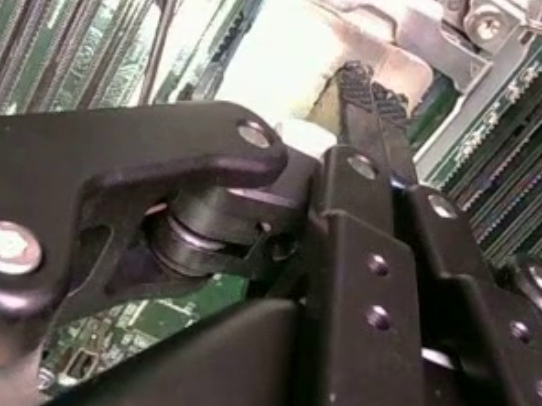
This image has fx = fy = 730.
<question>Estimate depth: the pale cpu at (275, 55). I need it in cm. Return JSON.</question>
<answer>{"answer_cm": 16.4}</answer>
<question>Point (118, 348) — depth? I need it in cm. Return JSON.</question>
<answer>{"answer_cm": 23.1}</answer>
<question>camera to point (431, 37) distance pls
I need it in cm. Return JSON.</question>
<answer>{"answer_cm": 15.9}</answer>
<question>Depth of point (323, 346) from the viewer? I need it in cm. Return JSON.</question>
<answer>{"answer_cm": 7.5}</answer>
